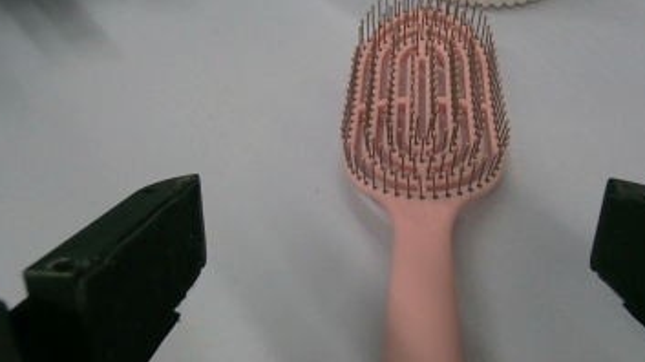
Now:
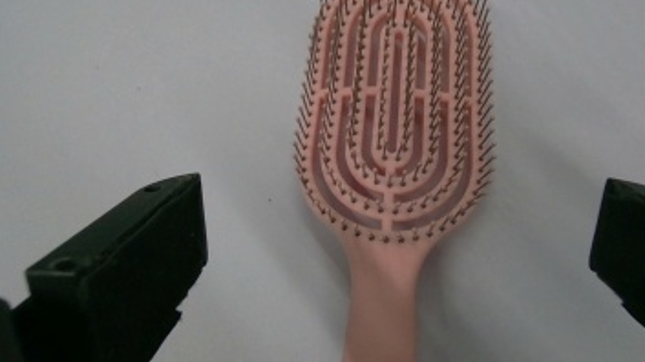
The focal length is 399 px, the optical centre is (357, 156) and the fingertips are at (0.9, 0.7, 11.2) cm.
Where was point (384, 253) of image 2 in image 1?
[421, 207]
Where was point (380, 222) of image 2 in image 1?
[416, 188]
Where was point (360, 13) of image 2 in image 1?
[390, 49]
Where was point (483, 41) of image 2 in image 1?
[490, 63]
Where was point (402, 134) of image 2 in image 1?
[430, 127]
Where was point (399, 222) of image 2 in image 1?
[432, 185]
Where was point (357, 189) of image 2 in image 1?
[394, 165]
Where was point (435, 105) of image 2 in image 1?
[457, 108]
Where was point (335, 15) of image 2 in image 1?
[370, 51]
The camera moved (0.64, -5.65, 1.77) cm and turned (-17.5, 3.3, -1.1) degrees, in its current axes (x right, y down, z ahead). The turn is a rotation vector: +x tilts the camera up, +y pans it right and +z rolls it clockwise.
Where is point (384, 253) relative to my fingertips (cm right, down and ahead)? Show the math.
In image 1: (421, 207)
Lens distortion: small
Corrected for the turn = (421, 207) rotated by (17.5, -3.3, 1.1) degrees = (398, 85)
Shift in y = 85 - 253 = -168 px
Pixels from centre = 85 - 156 = -71 px
Depth = (focal length * move down - pixels from centre * move ahead) / shift = (399 * (-5.65) - (-71) * 1.77) / (-168) = (-2254.35 - (-125.67)) / (-168) = -2128.68 / (-168) = 12.7 cm
Right of the camera = (x - centre x) * depth / focal length = (384 - 357) * 12.7 / 399 = 0.9 cm
Down from the camera = (y - centre y) * depth / focal length = (253 - 156) * 12.7 / 399 = 3.1 cm
From the fingertips = (right, down, depth) - fingertips = (0.9, 3.1, 12.7) - (0.9, 0.7, 11.2) = (0.0, 2.4, 1.5) cm
Between the fingers? no
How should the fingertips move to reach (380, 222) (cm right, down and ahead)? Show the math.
In image 1: (416, 188)
Lens distortion: small
Corrected for the turn = (416, 188) rotated by (17.5, -3.3, 1.1) degrees = (394, 66)
Shift in y = 66 - 222 = -156 px
Pixels from centre = 66 - 156 = -90 px
Depth = (focal length * move down - pixels from centre * move ahead) / shift = (399 * (-5.65) - (-90) * 1.77) / (-156) = (-2254.35 - (-159.3)) / (-156) = -2095.05 / (-156) = 13.4 cm
Right of the camera = (x - centre x) * depth / focal length = (380 - 357) * 13.4 / 399 = 0.8 cm
Down from the camera = (y - centre y) * depth / focal length = (222 - 156) * 13.4 / 399 = 2.2 cm
From the fingertips = (right, down, depth) - fingertips = (0.8, 2.2, 13.4) - (0.9, 0.7, 11.2) = (-0.1, 1.5, 2.2) cm
Between the fingers? no
